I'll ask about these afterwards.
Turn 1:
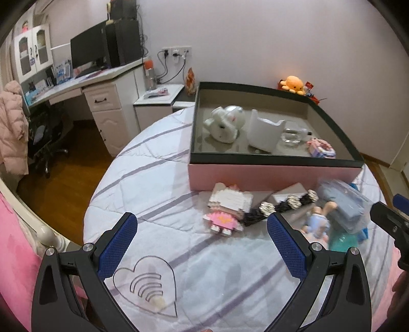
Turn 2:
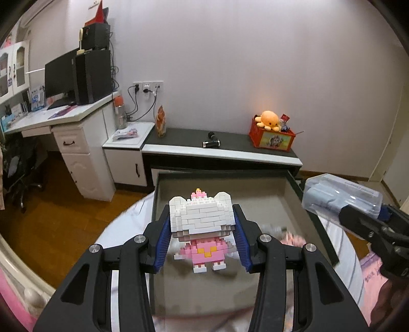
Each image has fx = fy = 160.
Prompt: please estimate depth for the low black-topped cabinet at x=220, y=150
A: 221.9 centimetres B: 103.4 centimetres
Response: B

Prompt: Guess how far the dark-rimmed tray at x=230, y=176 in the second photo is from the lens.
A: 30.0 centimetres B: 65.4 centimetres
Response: A

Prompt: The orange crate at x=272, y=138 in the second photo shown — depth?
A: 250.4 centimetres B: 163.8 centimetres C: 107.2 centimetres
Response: C

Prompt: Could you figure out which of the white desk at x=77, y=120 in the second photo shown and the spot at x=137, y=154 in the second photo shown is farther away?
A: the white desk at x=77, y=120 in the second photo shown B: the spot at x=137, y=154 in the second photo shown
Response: B

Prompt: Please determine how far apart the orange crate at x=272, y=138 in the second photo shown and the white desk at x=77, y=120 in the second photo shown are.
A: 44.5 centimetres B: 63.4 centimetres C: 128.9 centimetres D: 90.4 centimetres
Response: C

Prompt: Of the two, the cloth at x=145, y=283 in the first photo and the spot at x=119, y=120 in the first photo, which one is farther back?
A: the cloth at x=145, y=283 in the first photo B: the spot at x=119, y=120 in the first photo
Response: B

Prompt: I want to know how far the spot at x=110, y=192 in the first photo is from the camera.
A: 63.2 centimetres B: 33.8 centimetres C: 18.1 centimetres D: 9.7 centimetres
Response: C

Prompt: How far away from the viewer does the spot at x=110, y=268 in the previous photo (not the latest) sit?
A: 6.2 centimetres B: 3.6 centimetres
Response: A

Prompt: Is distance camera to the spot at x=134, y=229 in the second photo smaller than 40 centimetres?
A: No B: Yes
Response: B

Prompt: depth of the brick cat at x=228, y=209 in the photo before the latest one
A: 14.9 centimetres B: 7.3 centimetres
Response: A

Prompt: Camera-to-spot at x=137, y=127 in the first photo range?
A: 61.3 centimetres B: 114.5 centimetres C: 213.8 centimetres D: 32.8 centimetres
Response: B

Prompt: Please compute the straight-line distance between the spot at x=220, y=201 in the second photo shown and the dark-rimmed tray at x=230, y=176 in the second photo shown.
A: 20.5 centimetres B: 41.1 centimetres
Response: A

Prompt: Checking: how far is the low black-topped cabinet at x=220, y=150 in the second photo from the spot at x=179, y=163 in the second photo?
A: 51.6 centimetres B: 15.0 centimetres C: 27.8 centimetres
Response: C

